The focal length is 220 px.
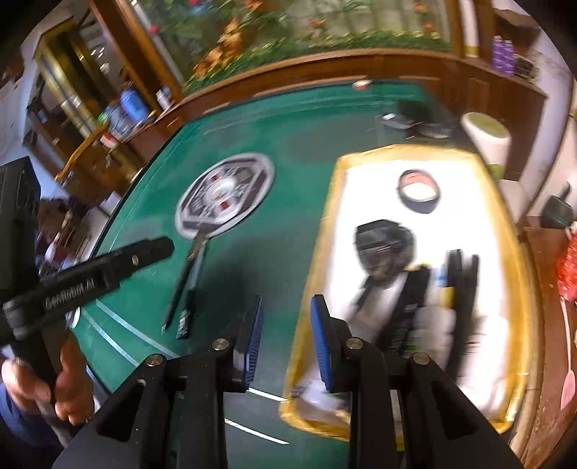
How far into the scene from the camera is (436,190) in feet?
0.695

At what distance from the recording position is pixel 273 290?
23.4 centimetres

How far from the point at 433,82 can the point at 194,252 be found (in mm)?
1370

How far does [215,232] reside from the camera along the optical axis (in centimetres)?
30.9

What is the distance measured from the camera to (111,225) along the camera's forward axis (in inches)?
18.74

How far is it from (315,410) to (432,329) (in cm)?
10.8

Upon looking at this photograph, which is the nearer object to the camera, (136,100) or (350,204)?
(350,204)

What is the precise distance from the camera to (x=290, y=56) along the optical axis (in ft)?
3.015

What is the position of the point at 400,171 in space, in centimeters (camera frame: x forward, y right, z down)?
(24.2, 14.1, -9.0)

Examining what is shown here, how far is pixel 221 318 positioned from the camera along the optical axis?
0.234 meters

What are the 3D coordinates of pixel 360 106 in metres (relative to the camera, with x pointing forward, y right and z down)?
(0.391, 0.157, -0.293)

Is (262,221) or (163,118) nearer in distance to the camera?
(262,221)

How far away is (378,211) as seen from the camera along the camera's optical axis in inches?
9.49

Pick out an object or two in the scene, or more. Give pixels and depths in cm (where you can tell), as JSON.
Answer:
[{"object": "black pen", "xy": [175, 296], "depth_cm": 26.6}, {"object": "round printed hand fan", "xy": [225, 191], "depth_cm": 35.3}, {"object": "yellow-rimmed white tray", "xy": [326, 217], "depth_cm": 21.6}, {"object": "black pouch", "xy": [384, 249], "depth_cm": 19.6}, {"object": "white roll", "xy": [487, 141]}, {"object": "small round black tin", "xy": [419, 191], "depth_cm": 22.3}]

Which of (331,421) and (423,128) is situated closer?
(331,421)

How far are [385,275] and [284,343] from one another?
0.115 meters

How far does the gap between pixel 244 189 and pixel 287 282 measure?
17.8cm

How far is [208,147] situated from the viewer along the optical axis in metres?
0.488
